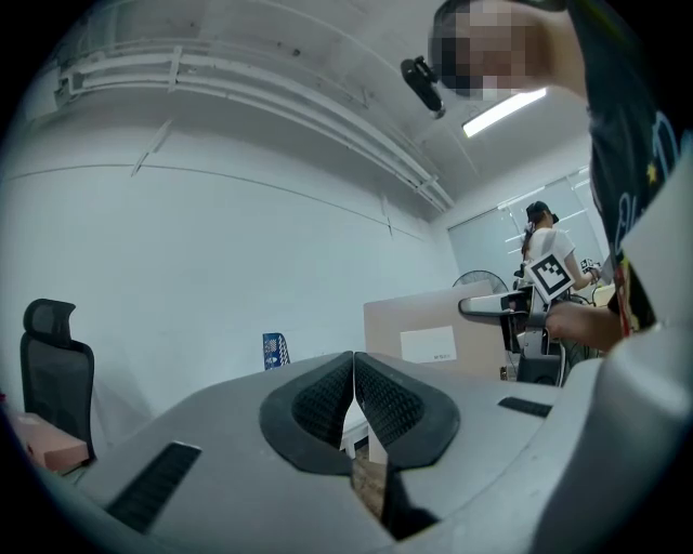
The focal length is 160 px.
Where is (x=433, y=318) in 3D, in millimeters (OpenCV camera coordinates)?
(144, 70, 250)

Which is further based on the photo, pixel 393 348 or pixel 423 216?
pixel 423 216

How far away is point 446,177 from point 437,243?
1.271 metres

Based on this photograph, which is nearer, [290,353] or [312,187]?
[290,353]

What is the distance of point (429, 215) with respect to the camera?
2.779 meters

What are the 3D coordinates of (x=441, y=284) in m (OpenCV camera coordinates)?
(1.563, 0.125, 2.494)

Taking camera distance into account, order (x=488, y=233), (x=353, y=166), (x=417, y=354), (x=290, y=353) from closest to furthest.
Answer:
(x=417, y=354)
(x=290, y=353)
(x=353, y=166)
(x=488, y=233)

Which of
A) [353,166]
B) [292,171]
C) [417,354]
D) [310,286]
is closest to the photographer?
[417,354]

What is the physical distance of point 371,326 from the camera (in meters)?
0.300

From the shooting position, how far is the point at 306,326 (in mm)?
1054

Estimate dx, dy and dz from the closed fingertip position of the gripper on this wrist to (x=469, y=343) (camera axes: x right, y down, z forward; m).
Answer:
(0.186, 0.053, 0.103)

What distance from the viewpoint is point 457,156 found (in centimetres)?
225.0

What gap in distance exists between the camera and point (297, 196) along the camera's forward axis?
1233 mm

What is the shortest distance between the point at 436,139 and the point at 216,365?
12.175 ft

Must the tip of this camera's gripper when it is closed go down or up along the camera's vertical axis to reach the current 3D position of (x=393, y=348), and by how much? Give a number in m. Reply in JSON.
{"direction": "down", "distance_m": 0.074}

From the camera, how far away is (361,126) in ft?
3.786

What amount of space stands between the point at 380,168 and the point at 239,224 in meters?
2.216

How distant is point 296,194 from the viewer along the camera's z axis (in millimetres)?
1231

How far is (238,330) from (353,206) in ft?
4.857

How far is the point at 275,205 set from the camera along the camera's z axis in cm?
110.5

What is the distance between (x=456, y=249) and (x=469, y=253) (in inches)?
9.04

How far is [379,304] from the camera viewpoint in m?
0.306

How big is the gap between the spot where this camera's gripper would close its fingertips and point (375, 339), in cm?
19.5

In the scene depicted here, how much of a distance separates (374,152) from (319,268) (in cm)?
134.3

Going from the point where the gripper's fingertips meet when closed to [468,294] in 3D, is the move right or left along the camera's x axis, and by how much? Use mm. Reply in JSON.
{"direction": "right", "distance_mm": 190}

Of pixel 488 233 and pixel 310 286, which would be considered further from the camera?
pixel 488 233

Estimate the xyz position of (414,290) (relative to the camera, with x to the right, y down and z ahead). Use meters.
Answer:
(0.825, 0.173, 1.920)
